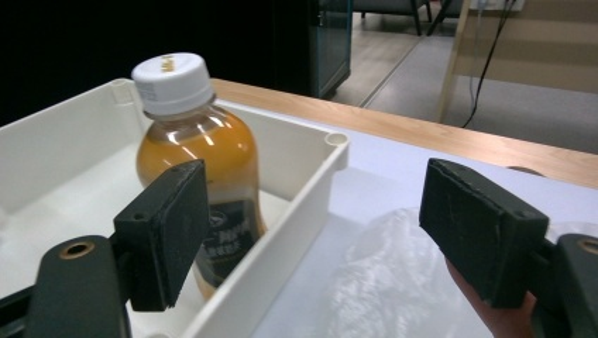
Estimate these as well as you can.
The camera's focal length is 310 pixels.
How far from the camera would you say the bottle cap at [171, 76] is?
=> Approximately 12.2cm
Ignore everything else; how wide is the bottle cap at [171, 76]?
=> Approximately 2.9cm
